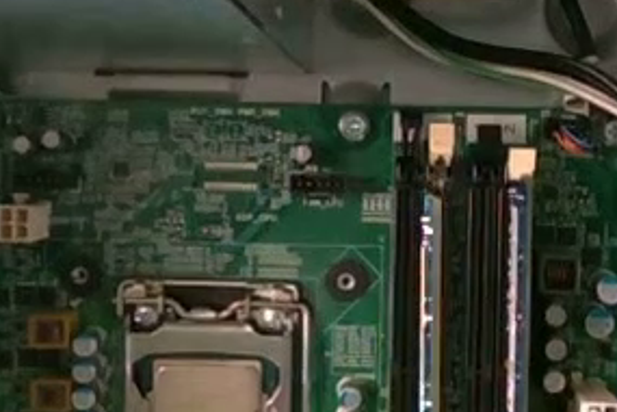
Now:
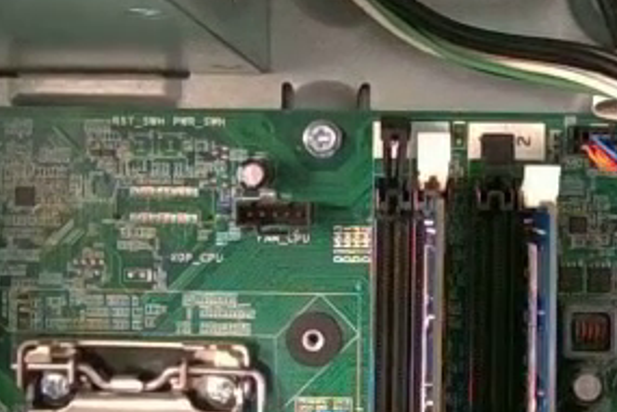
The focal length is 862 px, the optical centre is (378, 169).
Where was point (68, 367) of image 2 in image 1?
[157, 301]
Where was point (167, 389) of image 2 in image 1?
[234, 318]
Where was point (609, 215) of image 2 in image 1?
[575, 187]
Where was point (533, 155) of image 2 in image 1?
[517, 139]
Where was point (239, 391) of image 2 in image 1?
[289, 320]
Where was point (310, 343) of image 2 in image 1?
[344, 284]
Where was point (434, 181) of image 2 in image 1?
[441, 159]
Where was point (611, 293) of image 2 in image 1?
[575, 246]
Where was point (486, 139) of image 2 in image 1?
[480, 128]
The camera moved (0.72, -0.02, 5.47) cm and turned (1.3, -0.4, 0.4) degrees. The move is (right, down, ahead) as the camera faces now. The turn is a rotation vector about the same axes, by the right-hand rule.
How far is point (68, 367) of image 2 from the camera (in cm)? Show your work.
Match in image 1: (157, 301)
Lens distortion: small
Corrected for the turn = (157, 301) rotated by (-1.3, 0.4, -0.4) degrees = (164, 322)
Shift in x = 164 - 68 = 96 px
Pixels from centre = 164 - 378 = -214 px
Depth = (focal length × move right - pixels from centre × move ahead) / shift = (862 × 0.72 - (-214) × 5.47) / 96 = (620.64 - (-1170.58)) / 96 = 1791.22 / 96 = 18.7 cm
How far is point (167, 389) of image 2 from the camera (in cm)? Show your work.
Match in image 1: (234, 318)
Lens distortion: small
Corrected for the turn = (234, 318) rotated by (-1.3, 0.4, -0.4) degrees = (241, 339)
Shift in x = 241 - 167 = 74 px
Pixels from centre = 241 - 378 = -137 px
Depth = (focal length × move right - pixels from centre × move ahead) / shift = (862 × 0.72 - (-137) × 5.47) / 74 = (620.64 - (-749.39)) / 74 = 1370.03 / 74 = 18.5 cm
